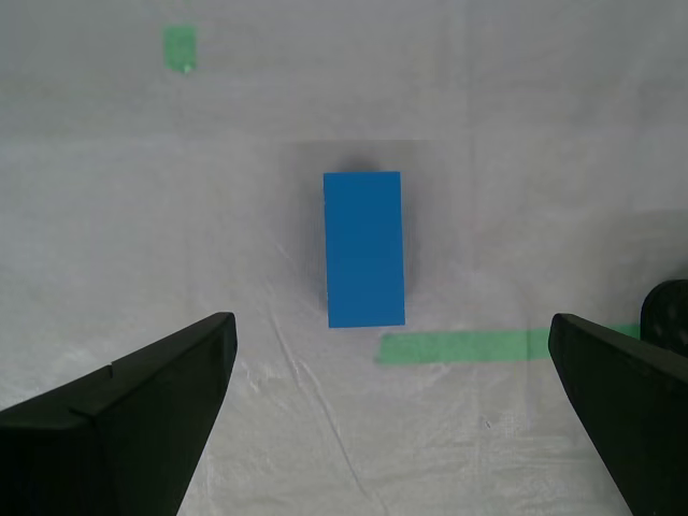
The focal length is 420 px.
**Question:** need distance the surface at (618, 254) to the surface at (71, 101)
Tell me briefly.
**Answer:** That's roughly 33.5 cm.

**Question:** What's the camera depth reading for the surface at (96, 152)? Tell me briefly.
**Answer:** That's 24.3 cm.

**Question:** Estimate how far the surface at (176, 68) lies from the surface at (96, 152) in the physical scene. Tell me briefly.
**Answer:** Around 6.7 cm.

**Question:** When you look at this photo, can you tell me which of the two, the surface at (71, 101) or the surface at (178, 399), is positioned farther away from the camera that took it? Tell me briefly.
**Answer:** Farther: the surface at (71, 101)

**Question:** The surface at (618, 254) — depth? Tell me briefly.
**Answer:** 25.1 cm from the camera.

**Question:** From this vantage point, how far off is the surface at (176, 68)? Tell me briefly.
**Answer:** Maybe 24.3 cm.

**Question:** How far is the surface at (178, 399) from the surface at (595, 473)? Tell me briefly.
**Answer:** My estimate is 27.1 cm.

